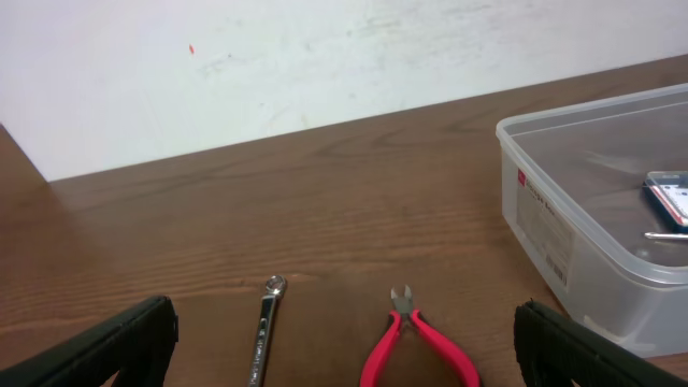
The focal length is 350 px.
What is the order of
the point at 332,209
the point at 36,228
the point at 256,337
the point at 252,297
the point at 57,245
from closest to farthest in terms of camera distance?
1. the point at 256,337
2. the point at 252,297
3. the point at 332,209
4. the point at 57,245
5. the point at 36,228

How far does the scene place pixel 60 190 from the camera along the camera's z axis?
611 mm

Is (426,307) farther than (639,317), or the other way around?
(426,307)

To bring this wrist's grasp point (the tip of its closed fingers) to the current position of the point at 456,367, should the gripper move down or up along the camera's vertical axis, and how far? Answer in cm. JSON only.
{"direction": "down", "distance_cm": 8.0}

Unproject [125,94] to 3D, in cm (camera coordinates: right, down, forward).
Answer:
(-36.9, -16.8, 57.7)

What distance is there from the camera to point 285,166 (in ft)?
1.733

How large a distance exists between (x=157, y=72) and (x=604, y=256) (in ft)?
2.056

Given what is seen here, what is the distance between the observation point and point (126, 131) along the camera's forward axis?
0.612m

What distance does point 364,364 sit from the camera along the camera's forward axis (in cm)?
25.5

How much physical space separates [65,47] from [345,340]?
2.006 ft

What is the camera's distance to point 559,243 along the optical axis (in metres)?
0.238

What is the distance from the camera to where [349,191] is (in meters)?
0.442

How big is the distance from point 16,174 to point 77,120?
0.159 meters

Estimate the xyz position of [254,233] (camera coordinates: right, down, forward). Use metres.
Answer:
(-0.107, 0.046, 0.407)

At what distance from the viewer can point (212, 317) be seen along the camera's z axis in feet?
1.038

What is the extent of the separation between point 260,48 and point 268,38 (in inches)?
0.82

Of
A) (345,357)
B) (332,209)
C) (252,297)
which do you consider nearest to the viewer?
(345,357)

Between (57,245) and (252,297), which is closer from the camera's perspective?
(252,297)

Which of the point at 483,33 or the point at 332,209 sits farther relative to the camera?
the point at 483,33

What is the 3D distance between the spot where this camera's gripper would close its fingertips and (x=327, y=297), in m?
0.225

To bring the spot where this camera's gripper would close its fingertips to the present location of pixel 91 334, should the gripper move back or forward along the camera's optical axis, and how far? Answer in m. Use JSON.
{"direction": "back", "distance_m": 0.026}

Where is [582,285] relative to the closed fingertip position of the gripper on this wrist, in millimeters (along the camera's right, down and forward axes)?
(154, 25, 129)

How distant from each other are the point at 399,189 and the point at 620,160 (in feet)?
0.738

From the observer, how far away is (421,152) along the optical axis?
1.610ft

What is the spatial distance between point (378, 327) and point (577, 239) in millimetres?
155

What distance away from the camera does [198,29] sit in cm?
53.0

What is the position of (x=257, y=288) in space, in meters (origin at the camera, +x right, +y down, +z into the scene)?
(-0.086, 0.091, 0.336)
